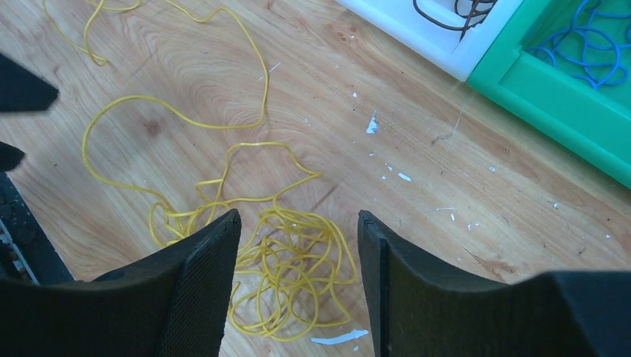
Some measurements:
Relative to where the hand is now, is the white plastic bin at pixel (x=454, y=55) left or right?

right

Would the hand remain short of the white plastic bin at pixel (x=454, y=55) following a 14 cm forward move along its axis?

no

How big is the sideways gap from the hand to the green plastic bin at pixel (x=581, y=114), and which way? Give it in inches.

right: 5.6 in

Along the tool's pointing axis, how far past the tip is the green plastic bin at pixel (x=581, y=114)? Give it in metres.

0.047 m

